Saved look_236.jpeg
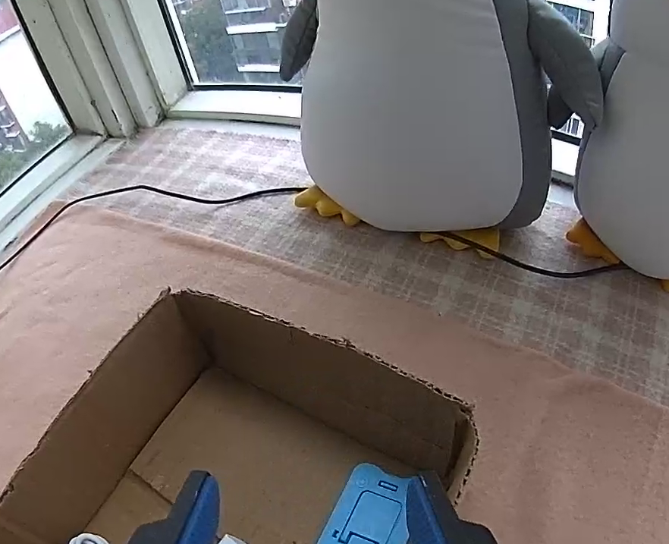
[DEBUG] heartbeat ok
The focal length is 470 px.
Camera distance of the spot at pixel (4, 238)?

42.9cm, roughly.

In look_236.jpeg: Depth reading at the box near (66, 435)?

Estimated at 18.8cm.

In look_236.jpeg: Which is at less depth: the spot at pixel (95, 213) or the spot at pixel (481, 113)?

The spot at pixel (481, 113), it seems.

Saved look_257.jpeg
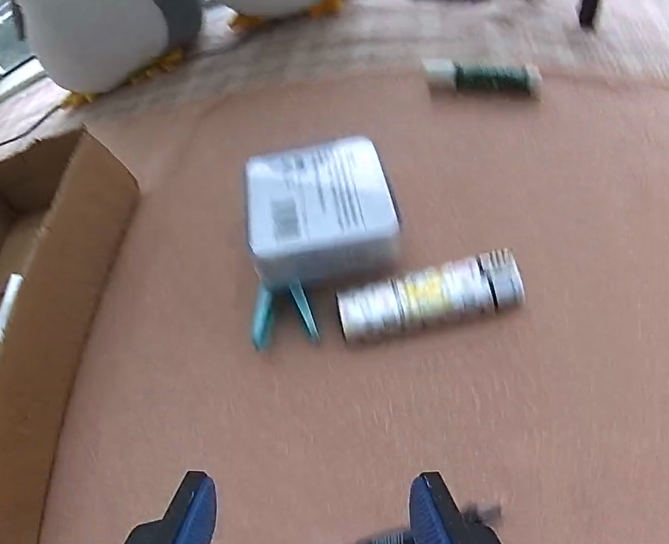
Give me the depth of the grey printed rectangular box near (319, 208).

About 21.4cm from the camera.

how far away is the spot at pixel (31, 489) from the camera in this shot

I'd say 20.2cm.

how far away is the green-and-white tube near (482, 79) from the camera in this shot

It's about 25.8cm away.

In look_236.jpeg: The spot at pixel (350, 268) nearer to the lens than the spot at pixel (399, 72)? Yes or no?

no

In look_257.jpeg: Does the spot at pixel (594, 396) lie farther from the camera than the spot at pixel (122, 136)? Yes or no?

no

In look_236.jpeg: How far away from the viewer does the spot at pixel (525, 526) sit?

Around 18.2cm.

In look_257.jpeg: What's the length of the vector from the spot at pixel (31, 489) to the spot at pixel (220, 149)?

roughly 24.4cm

